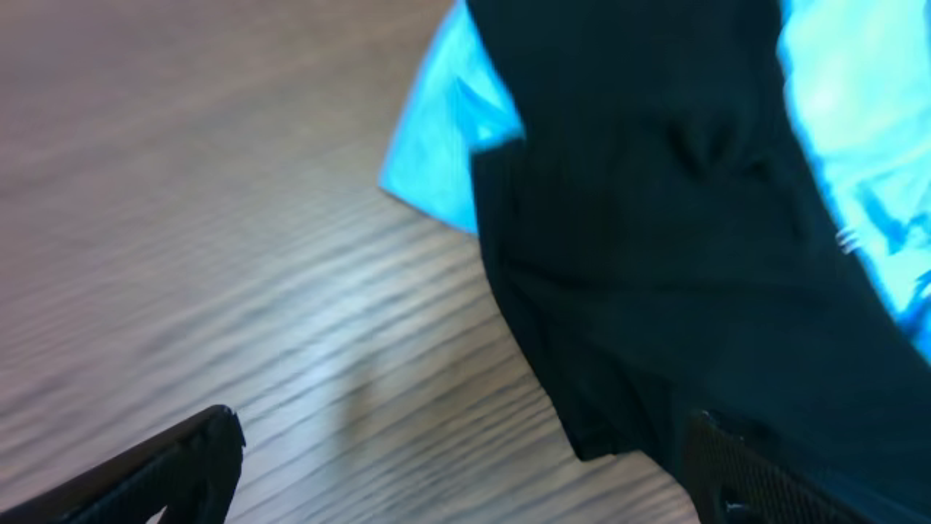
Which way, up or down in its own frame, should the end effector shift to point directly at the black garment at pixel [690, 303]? The gripper should go down.
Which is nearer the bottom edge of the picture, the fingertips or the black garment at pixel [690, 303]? The fingertips are nearer the bottom of the picture than the black garment at pixel [690, 303].
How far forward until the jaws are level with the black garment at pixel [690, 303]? Looks like 13 cm.
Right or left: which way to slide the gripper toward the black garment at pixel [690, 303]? Pretty sure it's right.
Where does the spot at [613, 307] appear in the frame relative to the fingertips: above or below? In the frame, the spot at [613, 307] is above the fingertips.
